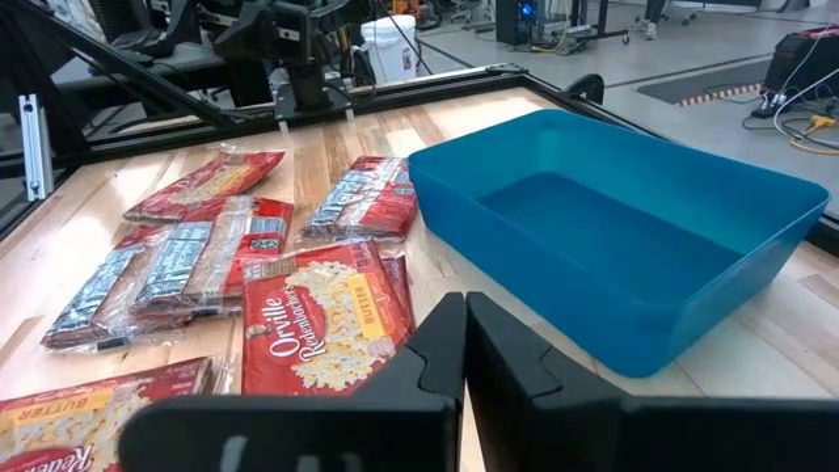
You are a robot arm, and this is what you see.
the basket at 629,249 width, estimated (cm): 25.8
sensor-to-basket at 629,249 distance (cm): 34.1
